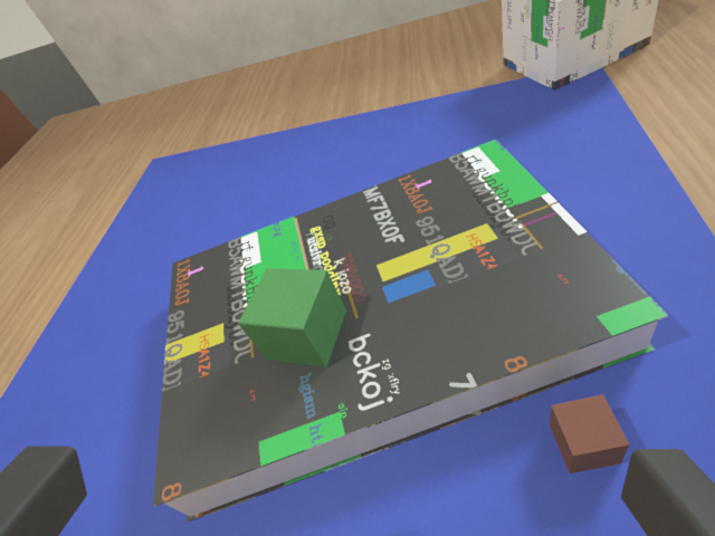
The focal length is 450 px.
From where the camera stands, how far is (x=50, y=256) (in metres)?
0.37

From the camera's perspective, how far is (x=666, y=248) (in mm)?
217

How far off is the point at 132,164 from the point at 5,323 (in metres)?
0.19

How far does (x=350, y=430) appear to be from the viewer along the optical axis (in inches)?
6.75

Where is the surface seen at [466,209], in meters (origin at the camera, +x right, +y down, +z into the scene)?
(0.057, -0.031, 0.235)

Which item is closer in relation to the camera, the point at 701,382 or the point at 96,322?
the point at 701,382

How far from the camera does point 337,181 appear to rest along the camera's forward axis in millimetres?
327

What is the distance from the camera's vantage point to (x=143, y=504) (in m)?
0.20

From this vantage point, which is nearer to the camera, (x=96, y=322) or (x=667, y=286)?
(x=667, y=286)

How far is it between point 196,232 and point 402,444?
224mm

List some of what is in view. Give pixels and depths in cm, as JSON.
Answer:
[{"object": "box", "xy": [572, 36], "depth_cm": 30.6}, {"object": "block", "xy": [294, 316], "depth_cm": 17.7}, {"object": "book", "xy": [413, 336], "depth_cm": 19.2}]

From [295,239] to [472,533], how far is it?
166mm

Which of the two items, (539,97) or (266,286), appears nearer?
(266,286)

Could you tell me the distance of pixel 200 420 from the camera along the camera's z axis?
193 millimetres

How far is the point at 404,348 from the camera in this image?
0.620 feet

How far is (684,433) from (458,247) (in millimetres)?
114

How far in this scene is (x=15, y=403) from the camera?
10.41 inches

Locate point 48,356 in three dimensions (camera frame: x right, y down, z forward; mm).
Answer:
(-196, 56, 284)
